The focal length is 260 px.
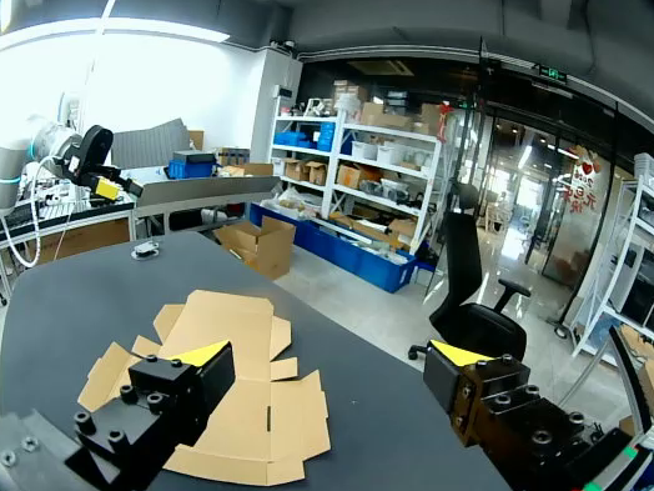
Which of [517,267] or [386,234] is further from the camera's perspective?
[517,267]

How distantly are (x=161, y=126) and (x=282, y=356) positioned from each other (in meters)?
3.217

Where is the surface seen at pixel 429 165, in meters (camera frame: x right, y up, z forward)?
(0.983, 0.775, 2.315)

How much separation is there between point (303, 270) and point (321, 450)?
2149 millimetres

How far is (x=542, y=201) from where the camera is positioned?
10.721ft

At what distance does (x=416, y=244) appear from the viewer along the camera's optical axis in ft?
7.866

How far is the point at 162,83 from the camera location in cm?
233.8

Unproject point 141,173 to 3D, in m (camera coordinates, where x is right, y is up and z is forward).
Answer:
(-1.831, 0.732, 2.060)

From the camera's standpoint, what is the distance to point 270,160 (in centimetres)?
359.7

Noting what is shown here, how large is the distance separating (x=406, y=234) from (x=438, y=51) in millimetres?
2101

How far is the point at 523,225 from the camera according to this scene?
11.773 ft

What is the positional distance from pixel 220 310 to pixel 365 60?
3948mm

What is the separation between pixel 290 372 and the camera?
0.373 metres

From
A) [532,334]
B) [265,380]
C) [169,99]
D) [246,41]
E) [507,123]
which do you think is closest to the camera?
[265,380]

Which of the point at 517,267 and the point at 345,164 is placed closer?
the point at 345,164

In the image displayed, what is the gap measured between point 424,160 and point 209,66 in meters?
3.040

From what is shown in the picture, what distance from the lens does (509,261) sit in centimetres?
360.3

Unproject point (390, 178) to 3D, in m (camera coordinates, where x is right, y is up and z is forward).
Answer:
(0.724, 0.784, 2.920)

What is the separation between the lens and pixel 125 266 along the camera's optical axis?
22.05 inches

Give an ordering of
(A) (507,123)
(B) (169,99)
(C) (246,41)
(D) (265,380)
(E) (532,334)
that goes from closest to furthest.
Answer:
(D) (265,380) → (E) (532,334) → (B) (169,99) → (C) (246,41) → (A) (507,123)

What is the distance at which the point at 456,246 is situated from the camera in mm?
1169

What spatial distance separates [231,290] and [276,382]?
0.928 feet

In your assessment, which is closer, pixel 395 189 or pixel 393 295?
pixel 393 295
